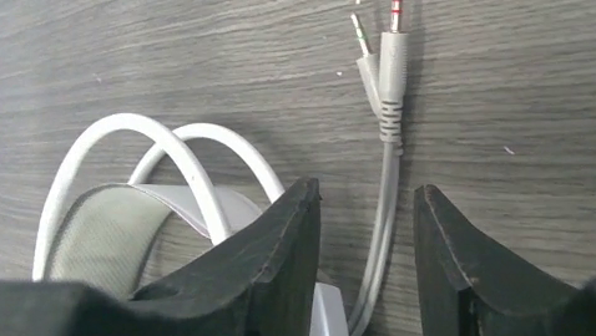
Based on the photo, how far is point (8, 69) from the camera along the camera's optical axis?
40.3 cm

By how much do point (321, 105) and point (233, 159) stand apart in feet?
0.18

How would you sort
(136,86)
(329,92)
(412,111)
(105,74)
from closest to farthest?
(412,111), (329,92), (136,86), (105,74)

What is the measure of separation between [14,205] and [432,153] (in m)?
0.34

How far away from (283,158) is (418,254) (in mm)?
97

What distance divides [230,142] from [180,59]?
6.8cm

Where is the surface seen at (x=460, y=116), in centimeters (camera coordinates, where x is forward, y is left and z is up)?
(16.0, -5.0, 1.6)

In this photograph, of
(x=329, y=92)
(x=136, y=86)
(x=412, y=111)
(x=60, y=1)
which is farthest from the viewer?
(x=60, y=1)

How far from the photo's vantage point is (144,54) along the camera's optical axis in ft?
0.92

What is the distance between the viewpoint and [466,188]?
0.527 feet

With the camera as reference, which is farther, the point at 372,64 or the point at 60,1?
the point at 60,1

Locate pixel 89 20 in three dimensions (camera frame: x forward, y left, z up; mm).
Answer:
(318, 117, 84)

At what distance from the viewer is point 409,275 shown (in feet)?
0.59

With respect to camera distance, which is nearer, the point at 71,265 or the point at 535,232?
the point at 535,232

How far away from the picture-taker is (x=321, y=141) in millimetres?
201

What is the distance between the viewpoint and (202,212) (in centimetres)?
17.2

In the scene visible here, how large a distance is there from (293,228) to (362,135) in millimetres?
85

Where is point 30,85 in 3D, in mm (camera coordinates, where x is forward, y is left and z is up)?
(378, 174, 55)

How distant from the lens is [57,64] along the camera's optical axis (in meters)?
0.35

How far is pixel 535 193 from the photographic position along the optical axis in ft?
0.48

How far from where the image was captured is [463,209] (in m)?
0.16

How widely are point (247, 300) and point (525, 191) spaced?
0.10 m

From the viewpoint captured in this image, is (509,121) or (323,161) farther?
(323,161)
